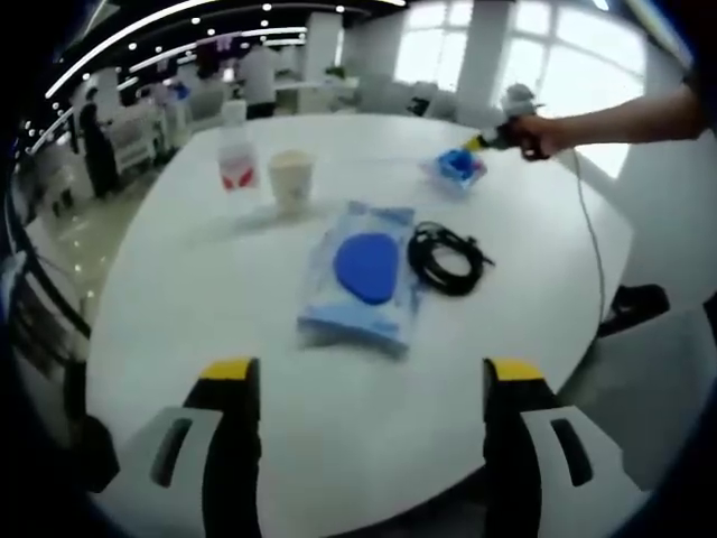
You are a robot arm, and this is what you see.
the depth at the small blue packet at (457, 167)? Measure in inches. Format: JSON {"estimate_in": 17.4}
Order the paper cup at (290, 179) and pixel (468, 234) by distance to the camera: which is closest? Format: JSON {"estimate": "paper cup at (290, 179)"}
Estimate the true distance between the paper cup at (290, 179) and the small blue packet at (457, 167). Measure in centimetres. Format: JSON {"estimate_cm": 33.6}
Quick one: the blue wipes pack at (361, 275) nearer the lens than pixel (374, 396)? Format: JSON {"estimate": false}
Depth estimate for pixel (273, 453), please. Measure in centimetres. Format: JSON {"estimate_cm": 13.1}
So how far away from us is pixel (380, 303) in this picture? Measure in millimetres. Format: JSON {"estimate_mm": 241}
